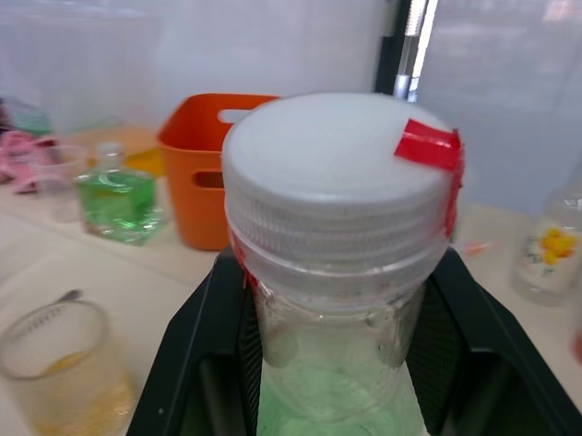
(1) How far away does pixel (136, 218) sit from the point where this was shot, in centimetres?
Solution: The depth is 46.2 centimetres.
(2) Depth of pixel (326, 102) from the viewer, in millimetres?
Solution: 72 millimetres.
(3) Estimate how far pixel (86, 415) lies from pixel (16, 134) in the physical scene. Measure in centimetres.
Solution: Roughly 54.9 centimetres in a straight line.
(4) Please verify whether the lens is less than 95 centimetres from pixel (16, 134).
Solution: Yes
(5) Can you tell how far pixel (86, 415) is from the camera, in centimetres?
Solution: Somewhere near 24.5 centimetres.
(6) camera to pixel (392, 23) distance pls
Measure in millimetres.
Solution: The camera is 687 millimetres from pixel (392, 23).
